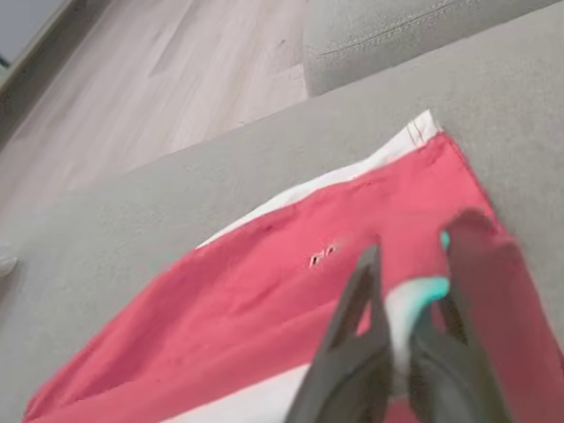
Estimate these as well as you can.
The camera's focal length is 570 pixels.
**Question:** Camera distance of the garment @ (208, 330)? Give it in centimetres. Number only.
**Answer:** 31.7

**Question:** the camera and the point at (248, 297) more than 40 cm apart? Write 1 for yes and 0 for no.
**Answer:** 0

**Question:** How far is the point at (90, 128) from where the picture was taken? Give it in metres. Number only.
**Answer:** 1.968

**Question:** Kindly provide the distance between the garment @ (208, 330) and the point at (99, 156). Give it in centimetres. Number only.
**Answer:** 153.1

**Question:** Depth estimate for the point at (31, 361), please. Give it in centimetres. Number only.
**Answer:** 45.7

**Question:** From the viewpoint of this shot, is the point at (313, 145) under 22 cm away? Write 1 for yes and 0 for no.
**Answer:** 0

